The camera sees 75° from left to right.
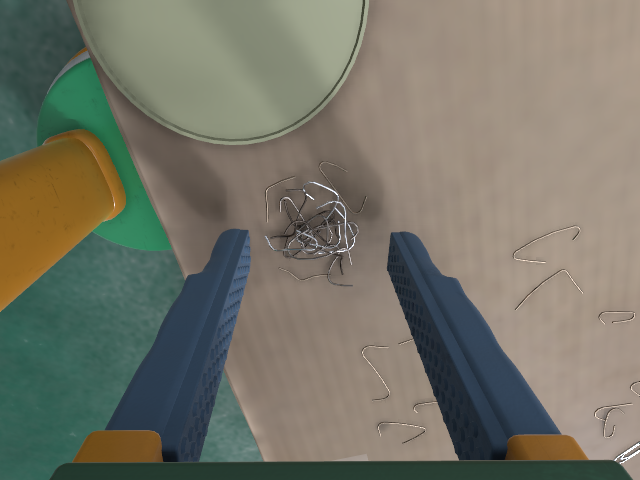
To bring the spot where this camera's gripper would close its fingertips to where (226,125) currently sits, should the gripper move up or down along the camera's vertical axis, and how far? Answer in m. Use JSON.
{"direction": "up", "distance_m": 0.048}

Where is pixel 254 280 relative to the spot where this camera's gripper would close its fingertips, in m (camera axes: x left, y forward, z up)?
(0.030, 0.023, -0.015)

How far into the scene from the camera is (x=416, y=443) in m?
0.242

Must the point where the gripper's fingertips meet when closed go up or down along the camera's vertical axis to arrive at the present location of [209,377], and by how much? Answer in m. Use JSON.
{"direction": "down", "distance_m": 0.028}

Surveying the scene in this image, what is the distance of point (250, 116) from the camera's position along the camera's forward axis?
15.9cm

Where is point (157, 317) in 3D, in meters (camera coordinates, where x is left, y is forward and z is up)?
(0.429, 1.095, -0.204)

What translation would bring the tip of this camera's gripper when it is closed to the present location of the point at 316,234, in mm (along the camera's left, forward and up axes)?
(1, 8, 6)

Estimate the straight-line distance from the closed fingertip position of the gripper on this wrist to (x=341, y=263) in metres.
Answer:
0.023

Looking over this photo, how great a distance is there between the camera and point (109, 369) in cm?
115.9

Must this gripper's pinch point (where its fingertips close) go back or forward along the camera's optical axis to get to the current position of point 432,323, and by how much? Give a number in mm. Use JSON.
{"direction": "back", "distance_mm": 58}

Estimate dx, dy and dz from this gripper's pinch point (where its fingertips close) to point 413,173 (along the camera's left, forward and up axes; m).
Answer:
(-0.039, 0.005, 0.032)

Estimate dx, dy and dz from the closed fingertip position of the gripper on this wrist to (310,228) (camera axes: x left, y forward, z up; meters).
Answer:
(0.004, 0.006, 0.009)

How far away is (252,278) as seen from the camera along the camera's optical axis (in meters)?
0.191

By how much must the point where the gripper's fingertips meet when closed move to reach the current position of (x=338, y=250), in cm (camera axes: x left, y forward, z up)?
(-0.8, 0.7, -0.1)

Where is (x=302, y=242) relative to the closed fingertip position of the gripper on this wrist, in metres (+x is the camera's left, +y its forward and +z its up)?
(0.008, 0.014, 0.003)

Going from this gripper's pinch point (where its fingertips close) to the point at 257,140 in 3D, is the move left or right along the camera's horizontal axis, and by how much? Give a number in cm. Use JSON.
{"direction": "left", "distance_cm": 2.4}

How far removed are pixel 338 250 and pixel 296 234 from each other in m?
0.020

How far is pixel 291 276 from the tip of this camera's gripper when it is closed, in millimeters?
30
